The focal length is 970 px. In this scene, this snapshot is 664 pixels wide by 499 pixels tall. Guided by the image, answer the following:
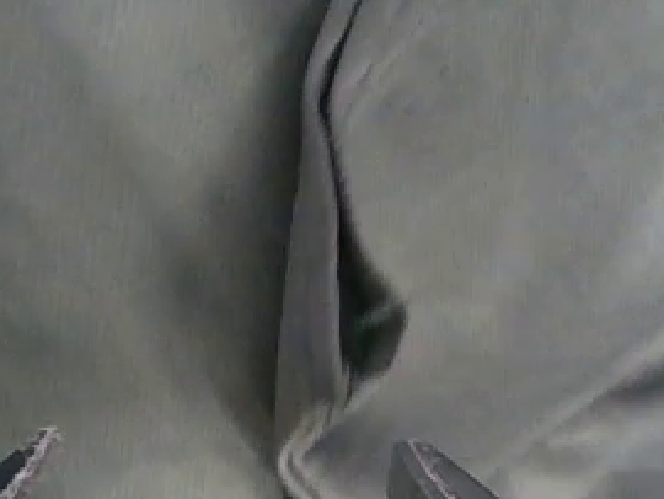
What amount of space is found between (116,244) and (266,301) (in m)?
0.033

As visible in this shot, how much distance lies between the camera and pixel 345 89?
0.611ft

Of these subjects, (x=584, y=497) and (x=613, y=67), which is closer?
(x=613, y=67)

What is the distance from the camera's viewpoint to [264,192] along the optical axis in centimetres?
18.1

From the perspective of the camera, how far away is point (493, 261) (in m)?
0.218

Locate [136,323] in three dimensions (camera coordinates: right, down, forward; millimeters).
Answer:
(-35, 13, 171)

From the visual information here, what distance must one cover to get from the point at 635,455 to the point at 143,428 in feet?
0.476

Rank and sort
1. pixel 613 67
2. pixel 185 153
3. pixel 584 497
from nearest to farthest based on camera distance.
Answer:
pixel 185 153 → pixel 613 67 → pixel 584 497

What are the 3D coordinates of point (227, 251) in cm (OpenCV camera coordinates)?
(-2.0, 0.1, 17.9)

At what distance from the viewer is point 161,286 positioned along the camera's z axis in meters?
0.173

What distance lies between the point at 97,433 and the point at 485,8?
114mm

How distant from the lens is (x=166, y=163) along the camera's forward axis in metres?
0.169

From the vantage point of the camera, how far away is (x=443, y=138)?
0.666 ft

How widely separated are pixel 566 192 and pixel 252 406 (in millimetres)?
90

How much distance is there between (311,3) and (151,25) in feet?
0.104

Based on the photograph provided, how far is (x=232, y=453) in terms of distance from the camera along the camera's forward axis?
18.9cm

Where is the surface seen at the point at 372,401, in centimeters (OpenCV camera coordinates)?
(0.8, 3.3, 20.5)

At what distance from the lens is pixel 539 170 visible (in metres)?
0.220

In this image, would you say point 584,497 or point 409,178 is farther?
point 584,497

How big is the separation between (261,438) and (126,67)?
0.078 metres

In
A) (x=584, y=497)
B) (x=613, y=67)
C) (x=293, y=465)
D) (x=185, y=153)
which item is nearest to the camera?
(x=185, y=153)

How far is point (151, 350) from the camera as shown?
0.571 ft
